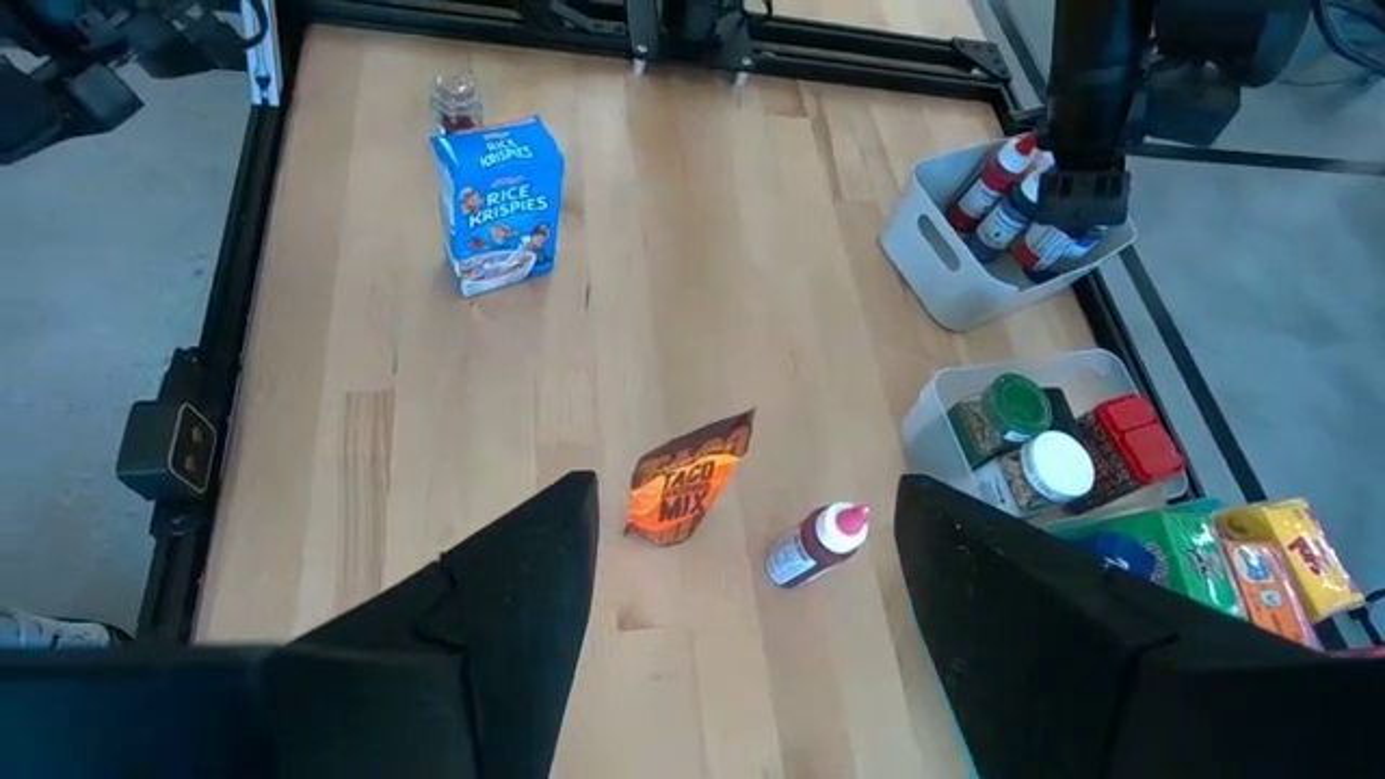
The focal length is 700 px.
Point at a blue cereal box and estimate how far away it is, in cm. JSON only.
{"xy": [503, 159], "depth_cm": 43.7}
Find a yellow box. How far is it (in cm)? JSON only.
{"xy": [1277, 522], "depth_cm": 44.6}
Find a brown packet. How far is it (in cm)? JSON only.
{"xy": [684, 468], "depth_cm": 41.2}
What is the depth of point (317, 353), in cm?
48.3
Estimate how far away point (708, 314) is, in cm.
57.4
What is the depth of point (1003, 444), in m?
0.469
